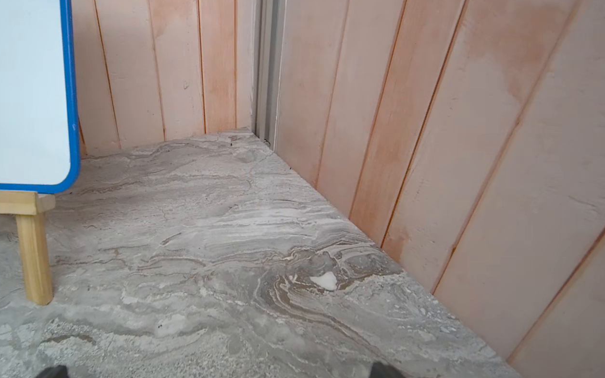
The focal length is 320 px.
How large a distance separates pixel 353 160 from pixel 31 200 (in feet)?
1.027

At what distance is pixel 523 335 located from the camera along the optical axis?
10.37 inches

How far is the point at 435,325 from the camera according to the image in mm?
267

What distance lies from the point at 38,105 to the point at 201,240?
0.173 m

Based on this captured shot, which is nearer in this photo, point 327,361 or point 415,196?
point 327,361

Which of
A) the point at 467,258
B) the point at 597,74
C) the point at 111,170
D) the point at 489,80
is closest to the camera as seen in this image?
the point at 597,74

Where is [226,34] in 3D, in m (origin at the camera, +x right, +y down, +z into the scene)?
(-0.118, -0.217, 0.482)

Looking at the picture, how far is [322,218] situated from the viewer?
14.12 inches

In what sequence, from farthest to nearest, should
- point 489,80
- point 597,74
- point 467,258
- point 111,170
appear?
point 111,170 > point 467,258 > point 489,80 > point 597,74

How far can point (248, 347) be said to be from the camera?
222 millimetres

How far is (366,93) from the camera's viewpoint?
36.1cm

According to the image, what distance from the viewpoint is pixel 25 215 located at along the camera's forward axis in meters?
0.195

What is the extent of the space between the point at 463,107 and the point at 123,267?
301 mm

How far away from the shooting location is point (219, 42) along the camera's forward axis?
481 millimetres

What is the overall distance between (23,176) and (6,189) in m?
0.016

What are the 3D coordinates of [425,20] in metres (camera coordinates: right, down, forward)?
(0.093, -0.126, 0.299)

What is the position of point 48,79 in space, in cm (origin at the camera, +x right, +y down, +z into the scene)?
(-16.9, -6.9, 18.4)

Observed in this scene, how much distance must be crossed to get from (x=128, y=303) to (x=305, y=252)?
16.4 cm

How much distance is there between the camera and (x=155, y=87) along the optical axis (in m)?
0.456

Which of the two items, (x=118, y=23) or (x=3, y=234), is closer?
(x=3, y=234)

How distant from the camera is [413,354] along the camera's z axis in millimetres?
243

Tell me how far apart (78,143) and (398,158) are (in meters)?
0.277

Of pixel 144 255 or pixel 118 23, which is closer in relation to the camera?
pixel 144 255
